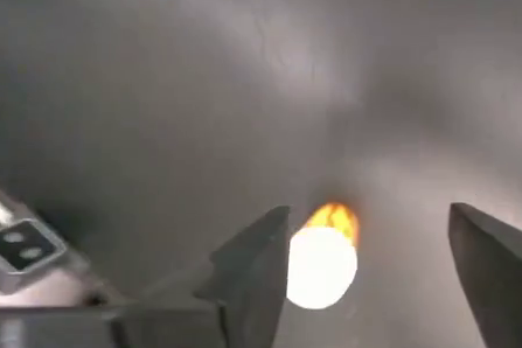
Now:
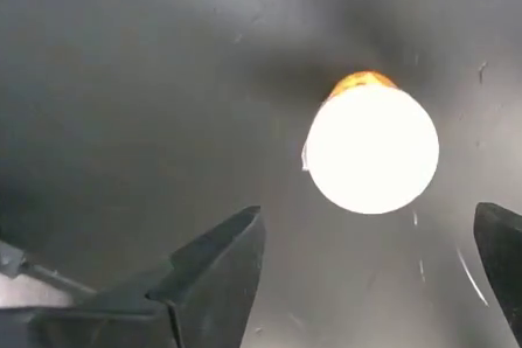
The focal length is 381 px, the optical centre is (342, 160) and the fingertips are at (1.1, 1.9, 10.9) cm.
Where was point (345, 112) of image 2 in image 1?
[312, 242]
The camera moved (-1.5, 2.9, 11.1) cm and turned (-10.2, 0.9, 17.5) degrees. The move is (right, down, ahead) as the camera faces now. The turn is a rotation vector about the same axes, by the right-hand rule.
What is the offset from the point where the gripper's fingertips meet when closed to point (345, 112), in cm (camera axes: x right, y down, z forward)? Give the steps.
Match in image 1: (312, 242)
Lens distortion: small
With the camera's turn undone = (312, 242) rotated by (10.2, -0.9, -17.5) degrees = (322, 180)
Parallax in y = 180 - 112 = 68 px
Pixels from centre = 180 - 160 = 20 px
Depth = (focal length × move down - pixels from centre × move ahead) / parallax = (381 × 2.9 - 20 × 11.1) / 68 = (1104.9 - 222) / 68 = 882.9 / 68 = 13.0 cm
Right of the camera = (x - centre x) × depth / focal length = (345 - 342) × 13.0 / 381 = 0.1 cm
Down from the camera = (y - centre y) × depth / focal length = (112 - 160) × 13.0 / 381 = -1.6 cm
Offset = (right, down, depth) - fingertips = (0.1, -1.6, 13.0) - (1.1, 1.9, 10.9) = (-1.0, -3.5, 2.1) cm
Between the fingers? no
